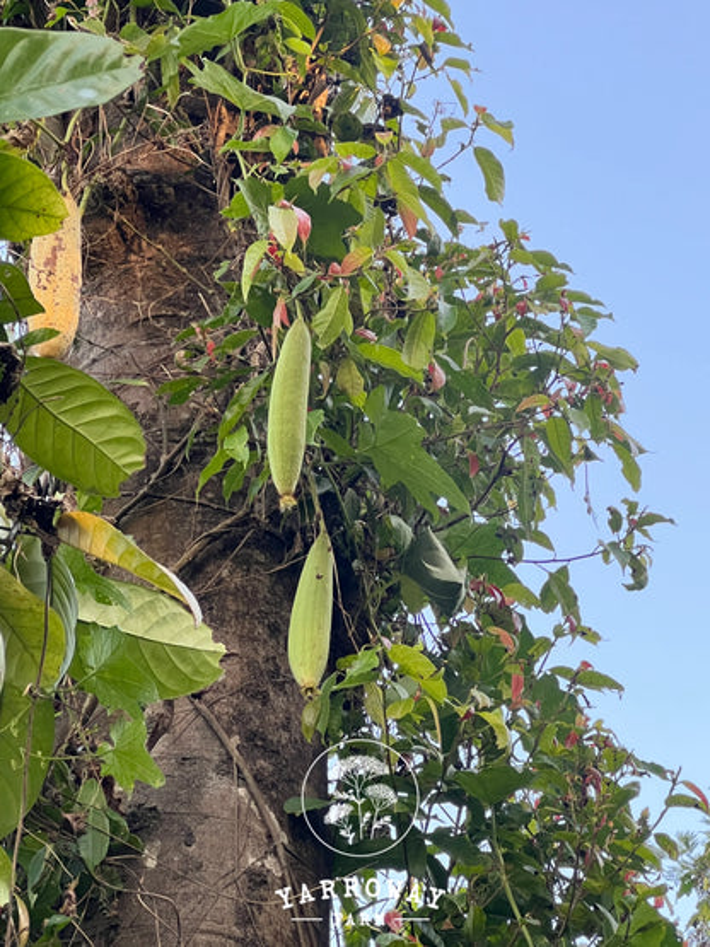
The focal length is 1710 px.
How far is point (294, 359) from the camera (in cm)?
186.3
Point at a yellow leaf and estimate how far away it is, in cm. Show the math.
Location: (122, 555)
Edges: (62, 516), (200, 610)
Size in the image = √((200 − 62)² + (610 − 516)²) = 167 px
Real size ≈ 15.6 cm
Depth = focal length × real size ÷ size in the image = 1710 × 15.6 ÷ 167 = 159.7 cm
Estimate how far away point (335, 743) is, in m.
2.17
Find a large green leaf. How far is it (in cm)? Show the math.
Location: (142, 650)
Edges: (77, 642), (219, 661)
Size in the image = √((219 − 77)² + (661 − 642)²) = 143 px
Real size ≈ 14.7 cm
Depth = focal length × real size ÷ size in the image = 1710 × 14.7 ÷ 143 = 175.8 cm
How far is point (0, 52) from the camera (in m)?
1.43
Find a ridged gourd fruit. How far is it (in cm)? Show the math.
Location: (289, 412)
Edges: (282, 509), (299, 316)
Size in the image = √((299 − 282)² + (509 − 316)²) = 194 px
Real size ≈ 20.5 cm
Depth = focal length × real size ÷ size in the image = 1710 × 20.5 ÷ 194 = 180.7 cm
